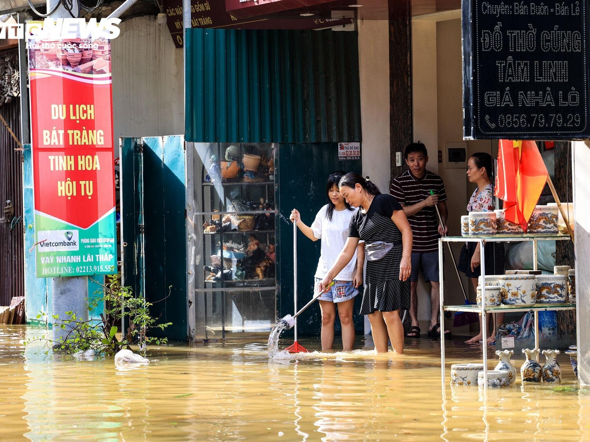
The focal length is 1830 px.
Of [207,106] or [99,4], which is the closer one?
[207,106]

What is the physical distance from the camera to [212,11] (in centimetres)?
2624

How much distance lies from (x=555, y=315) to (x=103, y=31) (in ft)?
17.1

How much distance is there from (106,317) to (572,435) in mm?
8599

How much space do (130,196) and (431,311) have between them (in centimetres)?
365

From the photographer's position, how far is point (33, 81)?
58.3ft

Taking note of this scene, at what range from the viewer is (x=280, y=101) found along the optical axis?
68.7ft

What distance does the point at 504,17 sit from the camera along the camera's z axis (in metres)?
12.7

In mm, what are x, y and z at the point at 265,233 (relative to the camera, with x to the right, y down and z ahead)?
(-330, 143, 20768)

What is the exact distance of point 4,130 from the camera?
94.0 feet

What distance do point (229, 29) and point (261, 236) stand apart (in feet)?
8.03

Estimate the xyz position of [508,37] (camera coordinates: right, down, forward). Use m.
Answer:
(1.48, -1.28, 12.66)

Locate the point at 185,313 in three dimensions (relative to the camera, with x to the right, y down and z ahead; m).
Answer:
(-1.21, 1.02, 20.15)

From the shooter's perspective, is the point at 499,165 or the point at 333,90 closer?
the point at 499,165

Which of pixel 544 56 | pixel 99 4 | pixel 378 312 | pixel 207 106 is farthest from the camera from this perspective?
pixel 99 4

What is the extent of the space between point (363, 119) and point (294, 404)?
9006 mm

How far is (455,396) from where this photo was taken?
13.0 m

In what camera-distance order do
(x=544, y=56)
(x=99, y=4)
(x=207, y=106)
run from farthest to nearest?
1. (x=99, y=4)
2. (x=207, y=106)
3. (x=544, y=56)

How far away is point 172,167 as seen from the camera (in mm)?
20413

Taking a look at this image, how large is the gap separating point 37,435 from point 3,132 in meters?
18.3

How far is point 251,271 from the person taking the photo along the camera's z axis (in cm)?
2069

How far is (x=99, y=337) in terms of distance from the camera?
59.7ft

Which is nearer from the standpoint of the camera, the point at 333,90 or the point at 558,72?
the point at 558,72
